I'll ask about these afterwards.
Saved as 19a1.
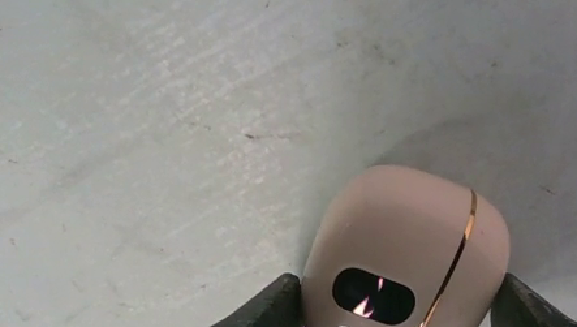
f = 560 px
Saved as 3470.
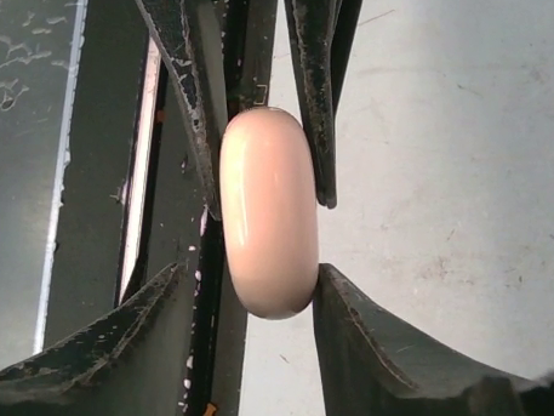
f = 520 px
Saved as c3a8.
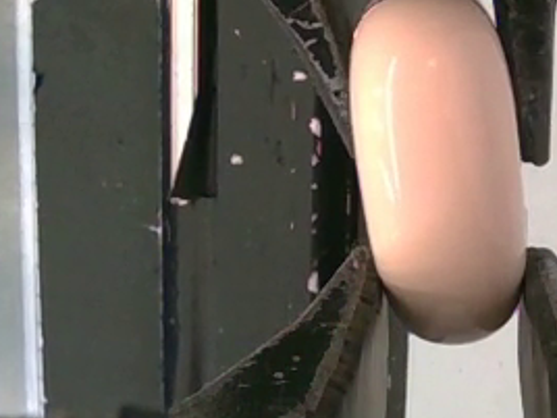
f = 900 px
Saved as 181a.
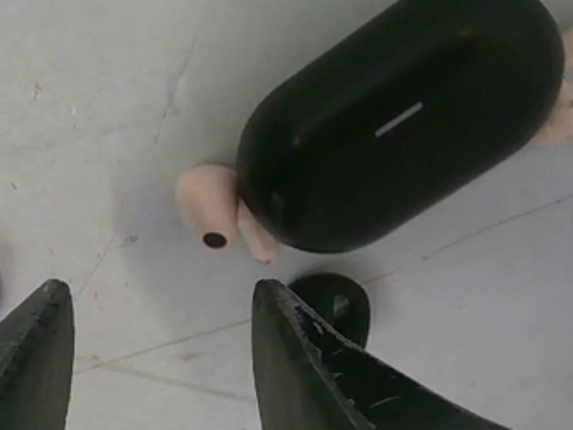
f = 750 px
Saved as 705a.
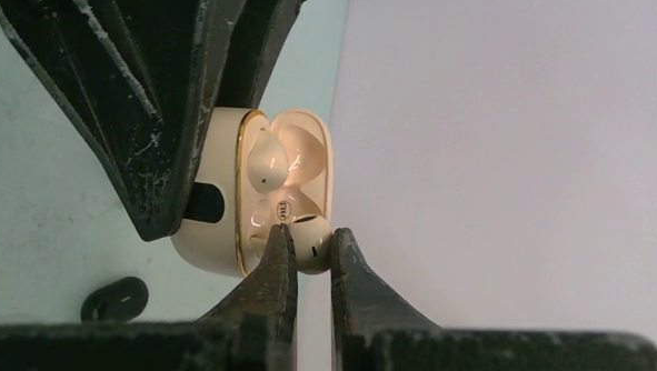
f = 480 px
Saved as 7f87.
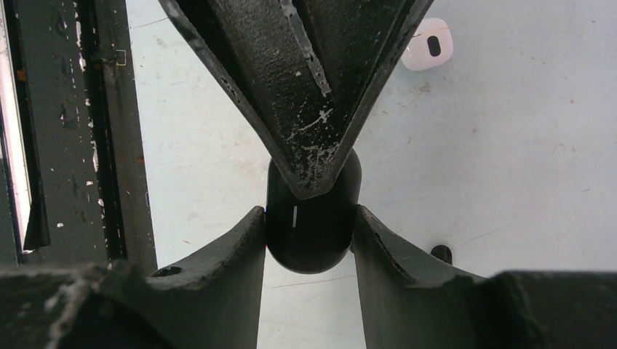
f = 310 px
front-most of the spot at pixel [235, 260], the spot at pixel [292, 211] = The spot at pixel [235, 260].
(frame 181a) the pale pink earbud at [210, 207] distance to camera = 15 centimeters.
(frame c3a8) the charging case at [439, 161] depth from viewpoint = 12 centimeters.
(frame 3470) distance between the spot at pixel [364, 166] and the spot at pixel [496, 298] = 10 centimeters.
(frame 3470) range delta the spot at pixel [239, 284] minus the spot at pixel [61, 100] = -26 centimeters.
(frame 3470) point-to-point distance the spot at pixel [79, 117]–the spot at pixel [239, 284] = 29 centimeters.
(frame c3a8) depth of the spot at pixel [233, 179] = 32 centimeters.
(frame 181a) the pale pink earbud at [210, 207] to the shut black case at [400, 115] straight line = 4 centimeters.
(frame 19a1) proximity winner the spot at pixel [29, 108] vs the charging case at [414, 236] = The charging case at [414, 236].
